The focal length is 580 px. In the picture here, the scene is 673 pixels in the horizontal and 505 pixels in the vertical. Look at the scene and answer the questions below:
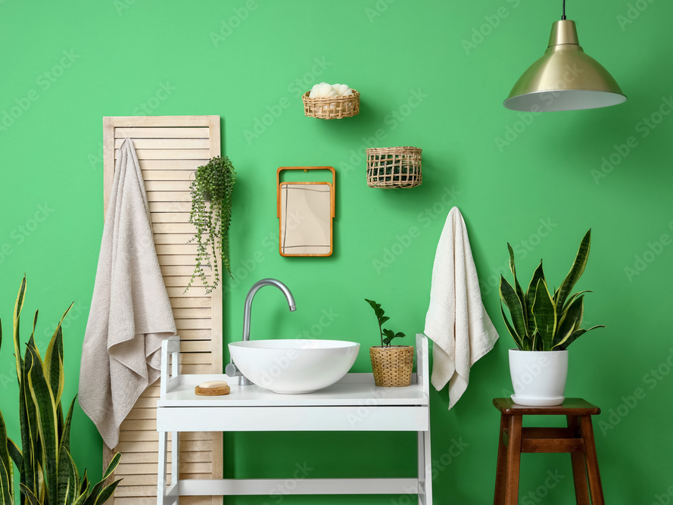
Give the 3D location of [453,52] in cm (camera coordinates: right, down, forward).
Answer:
(44, -75, 219)

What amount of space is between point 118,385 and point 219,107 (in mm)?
1087

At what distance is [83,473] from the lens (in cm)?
213

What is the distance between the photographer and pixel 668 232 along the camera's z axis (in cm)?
216

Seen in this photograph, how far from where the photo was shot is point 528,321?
1899 mm

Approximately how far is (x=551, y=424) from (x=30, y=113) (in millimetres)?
2284

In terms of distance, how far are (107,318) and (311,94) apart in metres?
1.08

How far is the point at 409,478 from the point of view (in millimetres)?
2057

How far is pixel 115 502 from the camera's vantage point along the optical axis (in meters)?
2.13

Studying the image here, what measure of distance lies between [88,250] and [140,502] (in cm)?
96

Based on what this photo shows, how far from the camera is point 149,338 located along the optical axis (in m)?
2.09

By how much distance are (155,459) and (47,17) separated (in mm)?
1720

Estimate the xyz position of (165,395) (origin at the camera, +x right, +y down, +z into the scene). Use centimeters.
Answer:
(-54, 46, 184)

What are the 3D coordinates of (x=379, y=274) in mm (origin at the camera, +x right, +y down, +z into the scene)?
(162, 82, 2176)

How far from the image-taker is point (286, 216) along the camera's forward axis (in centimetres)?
217

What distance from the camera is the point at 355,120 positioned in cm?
219

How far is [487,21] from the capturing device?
2.18 meters

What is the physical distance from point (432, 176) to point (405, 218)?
19 centimetres
